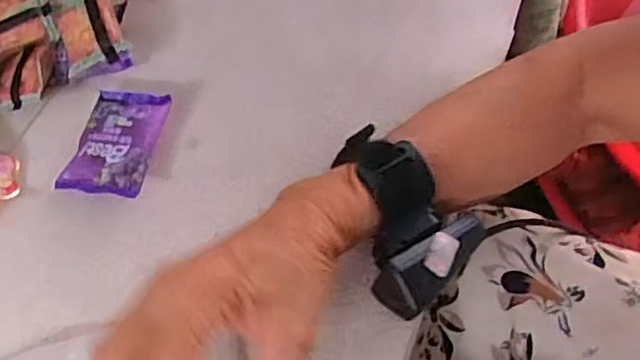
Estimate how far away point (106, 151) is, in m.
0.434
